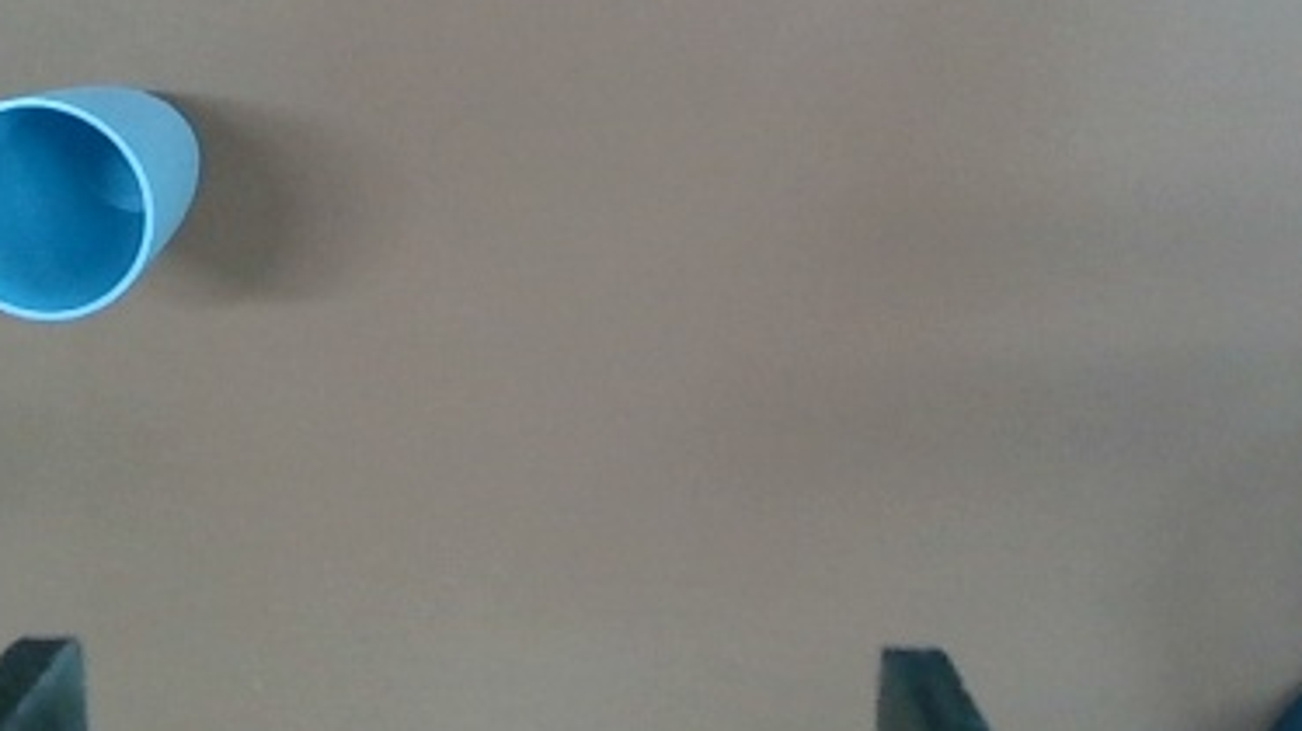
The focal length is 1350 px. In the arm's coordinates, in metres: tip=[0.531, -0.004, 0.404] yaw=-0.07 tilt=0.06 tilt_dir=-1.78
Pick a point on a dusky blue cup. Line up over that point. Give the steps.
Dusky blue cup: at (60, 193)
Spot straight below the gripper: (555, 162)
Error right in the image ≈ -0.197 m
Error up in the image ≈ -0.006 m
Image right, in the arm's axes = (cos(yaw), sin(yaw)) = (cos(-0.07), sin(-0.07)) = (0.998, -0.070)
Image up, in the arm's axes = (-sin(yaw), cos(yaw)) = (0.070, 0.998)
Move = error right × image right + error up × image up = -0.197 × (0.998, -0.070) + (-0.006) × (0.070, 0.998) = (-0.197, 0.008) m
New position = tip + move = (0.531, -0.004) + (-0.197, 0.008) = (0.334, 0.004) m
Distance to move = √((-0.197)² + 0.008²) = 0.197 m
Already lined up (within 0.02 m)? 0.197 ≥ 0.02, so no
